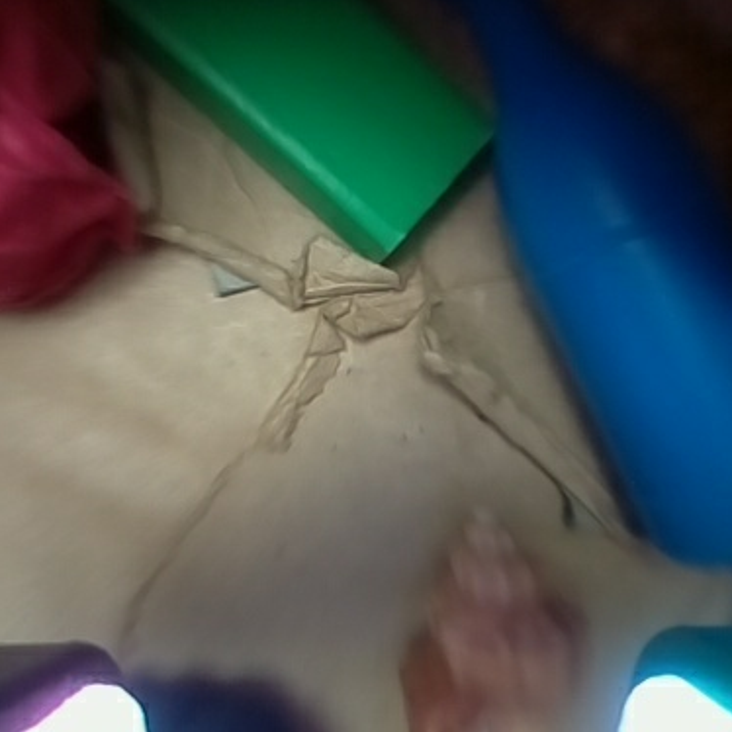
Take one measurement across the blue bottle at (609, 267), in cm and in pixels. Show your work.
Actual size ~ 3.3 cm
Edges: (537, 300), (726, 215)
Apparent size = sqrt((726 - 537)**2 + (300 - 215)**2) = 207 px
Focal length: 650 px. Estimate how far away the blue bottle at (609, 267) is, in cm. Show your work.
Depth = focal length * actual size / apparent size = 650 * 3.3 / 207 = 10.4 cm
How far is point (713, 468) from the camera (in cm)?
10.3
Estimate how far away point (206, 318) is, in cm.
12.1
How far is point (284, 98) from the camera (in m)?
0.104
